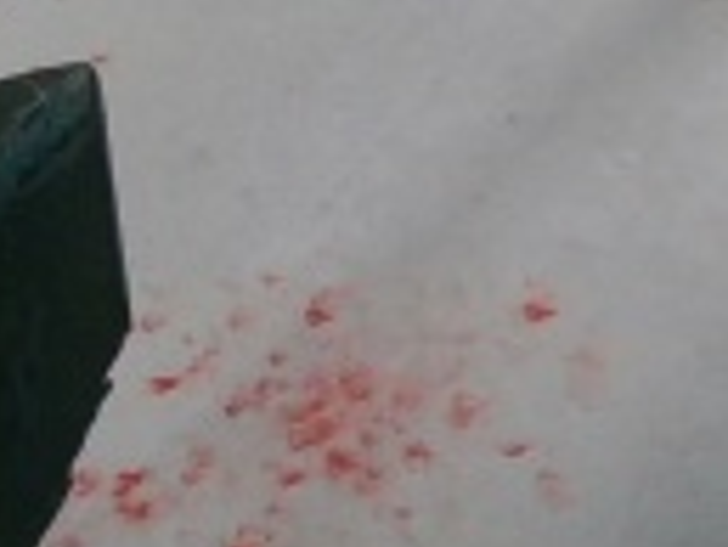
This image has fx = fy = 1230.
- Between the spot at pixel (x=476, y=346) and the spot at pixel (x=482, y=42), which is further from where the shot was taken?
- the spot at pixel (x=482, y=42)
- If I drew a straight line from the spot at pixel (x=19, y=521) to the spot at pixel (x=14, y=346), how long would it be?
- 0.5 inches
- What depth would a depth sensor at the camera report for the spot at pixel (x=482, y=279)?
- 7.1 inches
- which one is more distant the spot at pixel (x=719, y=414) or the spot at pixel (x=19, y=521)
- the spot at pixel (x=719, y=414)
